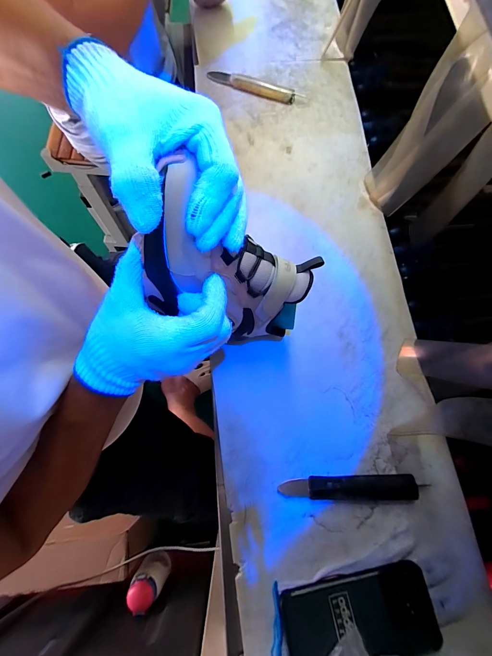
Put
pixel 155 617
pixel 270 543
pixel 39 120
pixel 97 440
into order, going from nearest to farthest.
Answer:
pixel 97 440 → pixel 270 543 → pixel 155 617 → pixel 39 120

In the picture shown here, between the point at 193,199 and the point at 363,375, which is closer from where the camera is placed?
the point at 193,199

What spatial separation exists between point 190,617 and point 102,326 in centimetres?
71.7

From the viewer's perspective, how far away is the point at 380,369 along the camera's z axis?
16.18 inches

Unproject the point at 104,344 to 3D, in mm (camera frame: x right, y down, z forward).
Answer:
(-125, 15, 257)

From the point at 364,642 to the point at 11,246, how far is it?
515 mm

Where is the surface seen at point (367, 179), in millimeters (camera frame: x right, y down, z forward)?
(203, -248, 489)

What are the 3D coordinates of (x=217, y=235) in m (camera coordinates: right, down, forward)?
(-0.023, -0.077, 0.243)

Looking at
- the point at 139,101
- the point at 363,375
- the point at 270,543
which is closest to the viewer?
the point at 139,101

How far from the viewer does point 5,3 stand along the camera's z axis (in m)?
0.22

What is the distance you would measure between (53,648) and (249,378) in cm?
71.9

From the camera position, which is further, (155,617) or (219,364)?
(155,617)

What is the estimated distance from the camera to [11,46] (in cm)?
22.8

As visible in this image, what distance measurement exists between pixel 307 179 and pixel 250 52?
0.30 meters

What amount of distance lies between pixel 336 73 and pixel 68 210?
2.735 feet

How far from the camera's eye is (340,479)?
1.198 feet

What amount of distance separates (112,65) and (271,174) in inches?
12.93

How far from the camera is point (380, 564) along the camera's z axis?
0.34 metres

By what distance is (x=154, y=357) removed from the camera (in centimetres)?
24.6

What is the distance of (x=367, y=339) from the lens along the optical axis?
16.62 inches

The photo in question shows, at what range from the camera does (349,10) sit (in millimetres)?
543

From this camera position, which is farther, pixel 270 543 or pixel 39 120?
pixel 39 120

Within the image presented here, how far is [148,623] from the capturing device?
25.78 inches
